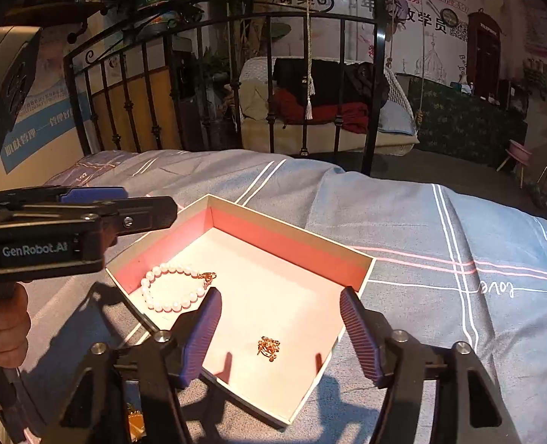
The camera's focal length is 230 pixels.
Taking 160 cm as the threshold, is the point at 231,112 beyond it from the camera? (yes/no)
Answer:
no
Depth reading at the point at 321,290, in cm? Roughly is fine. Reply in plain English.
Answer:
Roughly 21 cm from the viewpoint.
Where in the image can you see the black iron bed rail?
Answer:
233,68
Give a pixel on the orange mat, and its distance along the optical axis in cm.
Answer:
No orange mat in view, so I can't say.
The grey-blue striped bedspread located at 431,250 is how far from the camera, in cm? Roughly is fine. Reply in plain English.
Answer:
About 24 cm from the camera.
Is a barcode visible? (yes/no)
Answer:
no
